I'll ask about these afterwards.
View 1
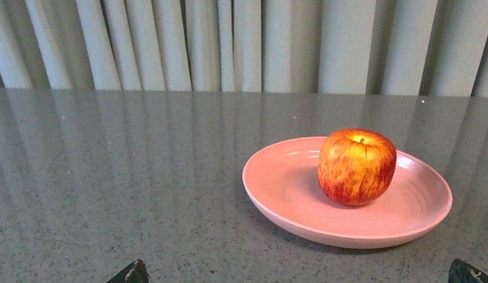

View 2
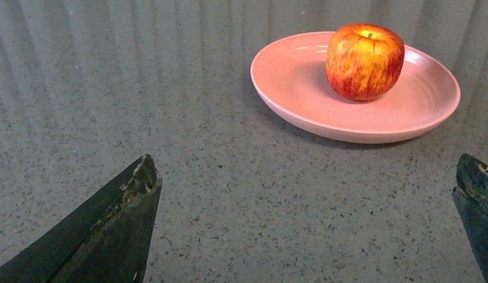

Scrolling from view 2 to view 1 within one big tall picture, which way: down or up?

up

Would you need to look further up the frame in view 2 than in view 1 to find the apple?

yes

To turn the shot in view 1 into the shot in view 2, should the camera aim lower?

yes

